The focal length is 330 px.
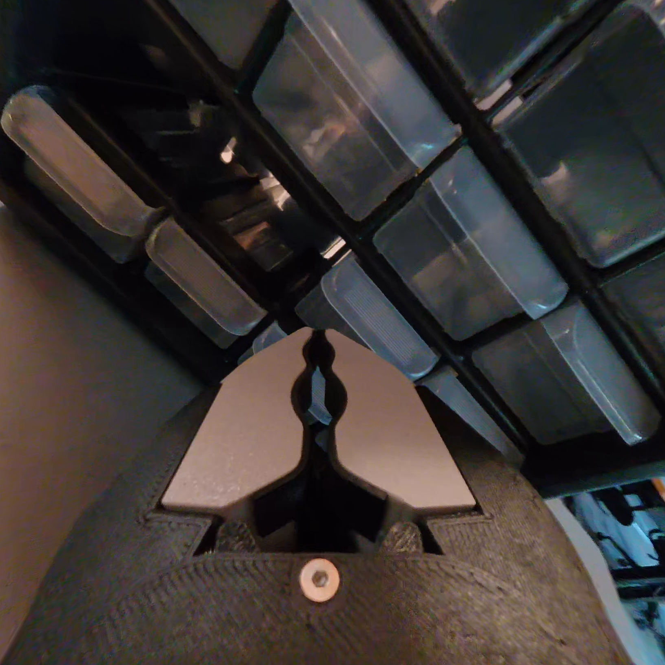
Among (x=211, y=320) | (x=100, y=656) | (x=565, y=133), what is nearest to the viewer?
(x=100, y=656)

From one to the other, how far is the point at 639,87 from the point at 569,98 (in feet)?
0.043

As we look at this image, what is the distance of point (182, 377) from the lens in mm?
165

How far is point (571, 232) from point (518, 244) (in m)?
0.014

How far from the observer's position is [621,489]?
1.995 meters

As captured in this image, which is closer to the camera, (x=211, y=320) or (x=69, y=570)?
(x=69, y=570)

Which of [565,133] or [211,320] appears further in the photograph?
[211,320]

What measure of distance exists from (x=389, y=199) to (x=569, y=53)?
5.1 centimetres

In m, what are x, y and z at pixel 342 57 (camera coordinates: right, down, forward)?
(0.002, -0.069, 0.089)

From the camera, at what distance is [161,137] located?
143mm

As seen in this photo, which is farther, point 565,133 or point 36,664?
point 565,133

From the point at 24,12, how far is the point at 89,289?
9.6cm

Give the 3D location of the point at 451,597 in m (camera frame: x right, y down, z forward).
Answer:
(0.017, 0.039, 0.046)

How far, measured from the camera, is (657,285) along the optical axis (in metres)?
0.099

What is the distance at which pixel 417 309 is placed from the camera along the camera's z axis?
0.410 feet

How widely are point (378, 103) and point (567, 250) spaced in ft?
0.226

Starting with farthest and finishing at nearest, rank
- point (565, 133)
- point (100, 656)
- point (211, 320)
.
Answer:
1. point (211, 320)
2. point (565, 133)
3. point (100, 656)

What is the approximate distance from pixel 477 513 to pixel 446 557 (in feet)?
0.039

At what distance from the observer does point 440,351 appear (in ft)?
0.426

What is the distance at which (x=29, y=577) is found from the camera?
0.091 metres

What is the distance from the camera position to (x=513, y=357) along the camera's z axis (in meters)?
0.123

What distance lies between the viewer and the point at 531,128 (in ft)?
0.305

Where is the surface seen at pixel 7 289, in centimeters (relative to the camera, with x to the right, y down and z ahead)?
(-13.4, -1.7, 13.0)
